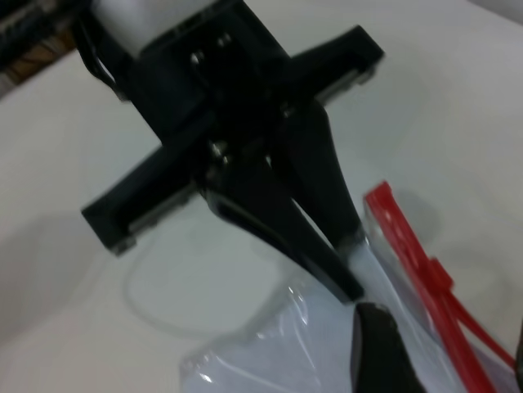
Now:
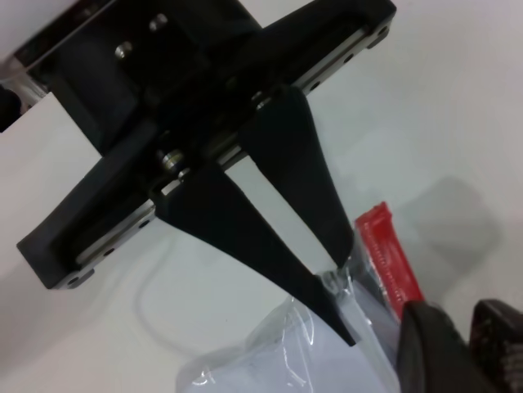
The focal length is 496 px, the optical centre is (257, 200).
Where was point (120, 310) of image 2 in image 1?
[109, 313]
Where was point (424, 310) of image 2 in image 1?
on the gripper
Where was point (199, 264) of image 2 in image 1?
[189, 276]
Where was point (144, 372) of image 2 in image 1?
[133, 372]
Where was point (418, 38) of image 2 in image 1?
[395, 93]
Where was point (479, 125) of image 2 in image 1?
[443, 178]
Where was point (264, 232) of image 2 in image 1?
moved
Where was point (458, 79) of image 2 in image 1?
[428, 136]
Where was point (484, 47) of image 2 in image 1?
[451, 111]
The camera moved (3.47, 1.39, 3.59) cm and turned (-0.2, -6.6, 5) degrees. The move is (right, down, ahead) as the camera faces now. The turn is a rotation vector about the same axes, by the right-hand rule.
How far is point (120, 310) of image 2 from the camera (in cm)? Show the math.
Match in image 1: (109, 313)
Lens distortion: small
Without the rotation = (109, 313) rotated by (0.2, 6.6, -5) degrees = (179, 318)
Shift in x = 179 - 120 = 59 px
Pixels from centre = 179 - 257 = -78 px
Depth = (focal length * move right - pixels from centre * move ahead) / shift = (496 * 3.47 - (-78) * 3.59) / 59 = (1721.12 - (-280.02)) / 59 = 2001.14 / 59 = 33.9 cm
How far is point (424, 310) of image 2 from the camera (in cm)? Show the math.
Match in image 1: it moves with the camera, so can't triangulate
Estimated depth ~ 11.7 cm
